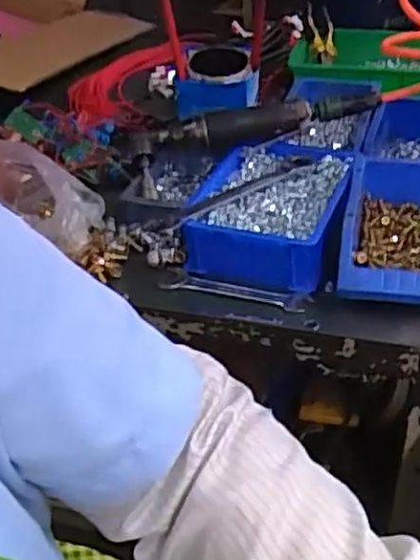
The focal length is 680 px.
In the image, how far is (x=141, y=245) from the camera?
74.0 centimetres

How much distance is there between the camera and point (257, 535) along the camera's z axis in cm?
29.0

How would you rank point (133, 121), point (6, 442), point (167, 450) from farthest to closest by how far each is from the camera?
point (133, 121), point (167, 450), point (6, 442)

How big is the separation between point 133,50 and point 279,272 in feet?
1.842

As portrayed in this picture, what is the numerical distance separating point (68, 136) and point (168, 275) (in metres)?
0.297

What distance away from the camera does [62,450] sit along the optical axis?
27.9 cm

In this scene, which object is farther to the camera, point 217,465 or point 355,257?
point 355,257

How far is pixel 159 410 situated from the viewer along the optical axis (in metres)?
0.297

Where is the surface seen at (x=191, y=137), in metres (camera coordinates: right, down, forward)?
(-0.018, -0.158, 0.766)

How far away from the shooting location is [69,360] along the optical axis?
0.274m

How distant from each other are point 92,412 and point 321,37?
853 mm

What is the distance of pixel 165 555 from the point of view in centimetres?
32.8

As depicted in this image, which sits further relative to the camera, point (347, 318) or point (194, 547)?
point (347, 318)

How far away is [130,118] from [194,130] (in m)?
0.217

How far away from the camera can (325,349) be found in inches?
23.68

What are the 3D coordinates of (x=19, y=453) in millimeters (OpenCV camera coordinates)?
(-74, 69, 272)

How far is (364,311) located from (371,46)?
1.571ft

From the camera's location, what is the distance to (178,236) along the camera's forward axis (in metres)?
0.713

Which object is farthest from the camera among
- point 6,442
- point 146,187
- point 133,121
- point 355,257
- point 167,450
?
point 133,121

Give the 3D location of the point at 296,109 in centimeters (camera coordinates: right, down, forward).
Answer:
(9.6, -18.6, 74.3)

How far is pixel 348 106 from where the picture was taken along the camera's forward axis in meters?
0.763

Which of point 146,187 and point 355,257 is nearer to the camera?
point 355,257

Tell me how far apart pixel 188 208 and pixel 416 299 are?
23.3 cm
